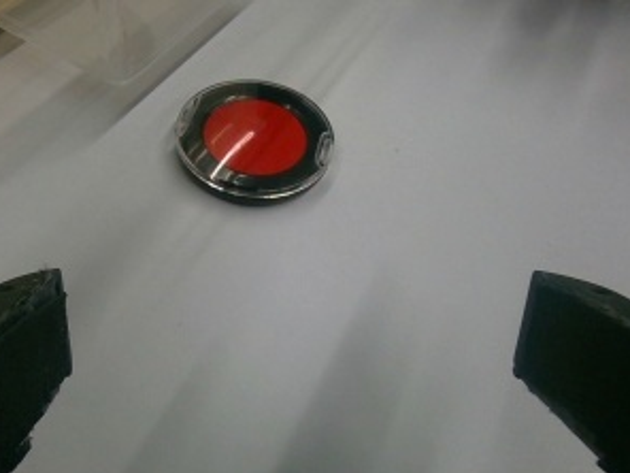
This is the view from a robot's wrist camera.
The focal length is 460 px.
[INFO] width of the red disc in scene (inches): 1.6
